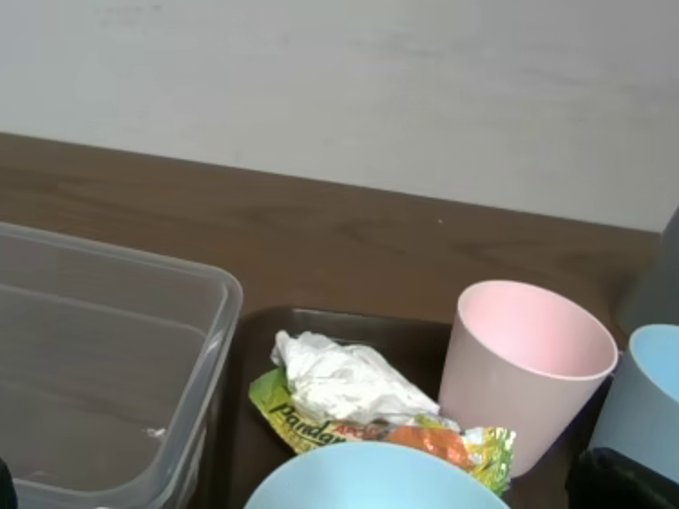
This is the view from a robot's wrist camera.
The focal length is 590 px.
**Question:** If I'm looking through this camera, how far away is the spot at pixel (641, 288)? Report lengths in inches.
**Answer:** 18.1

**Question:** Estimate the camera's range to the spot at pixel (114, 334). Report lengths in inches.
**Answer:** 10.9

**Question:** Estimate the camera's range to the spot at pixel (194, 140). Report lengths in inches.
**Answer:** 23.6

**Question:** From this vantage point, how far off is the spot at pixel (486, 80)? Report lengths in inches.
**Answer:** 22.7

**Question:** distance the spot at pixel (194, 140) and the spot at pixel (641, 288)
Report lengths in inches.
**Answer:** 16.8

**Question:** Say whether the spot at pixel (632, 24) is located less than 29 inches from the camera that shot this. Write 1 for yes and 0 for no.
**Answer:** 1

